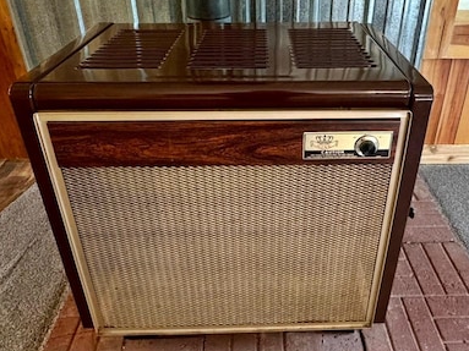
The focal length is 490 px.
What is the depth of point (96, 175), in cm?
93.2
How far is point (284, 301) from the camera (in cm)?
111.1
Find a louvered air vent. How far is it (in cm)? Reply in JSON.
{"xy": [132, 50], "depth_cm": 107.7}
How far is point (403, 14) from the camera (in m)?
1.610
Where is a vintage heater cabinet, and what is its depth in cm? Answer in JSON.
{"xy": [227, 174], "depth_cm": 93.7}
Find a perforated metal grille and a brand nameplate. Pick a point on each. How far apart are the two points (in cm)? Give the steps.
Perforated metal grille: at (229, 242), depth ~ 101.6 cm
Brand nameplate: at (347, 144), depth ~ 91.9 cm
Offset across the image ~ 31.0 cm
Depth offset = 101.6 - 91.9 = 9.7 cm
Total distance = sqrt(offset across the image**2 + depth offset**2) = sqrt(31.0**2 + 9.7**2) = 32.5 cm
